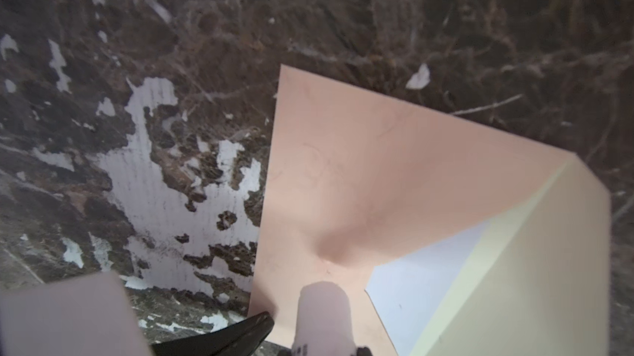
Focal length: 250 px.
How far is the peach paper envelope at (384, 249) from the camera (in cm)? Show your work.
True size: about 17.5 cm
Edge pixels: (262, 213), (607, 316)
Apparent size = sqrt((607 - 262)^2 + (316 - 213)^2) = 360 px
Distance from the camera = focal length * true size / apparent size = 250 * 17.5 / 360 = 12.2 cm
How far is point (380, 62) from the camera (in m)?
0.091
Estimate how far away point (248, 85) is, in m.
0.102
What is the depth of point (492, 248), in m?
0.114
